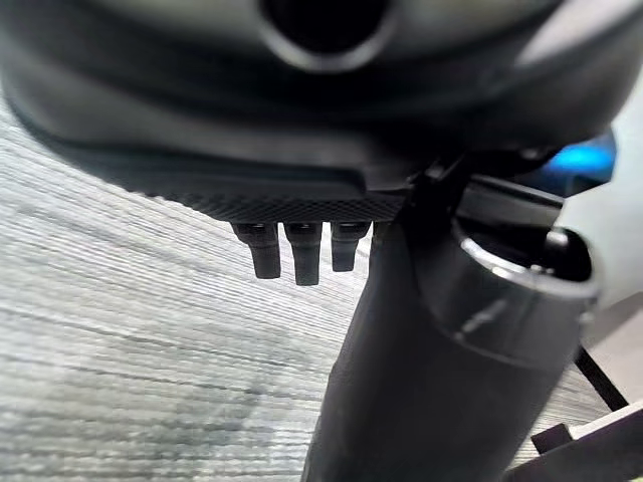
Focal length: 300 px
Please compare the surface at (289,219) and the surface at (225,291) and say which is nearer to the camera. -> the surface at (289,219)
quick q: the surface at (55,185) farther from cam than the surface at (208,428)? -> yep
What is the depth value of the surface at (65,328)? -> 163 mm
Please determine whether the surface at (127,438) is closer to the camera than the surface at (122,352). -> yep
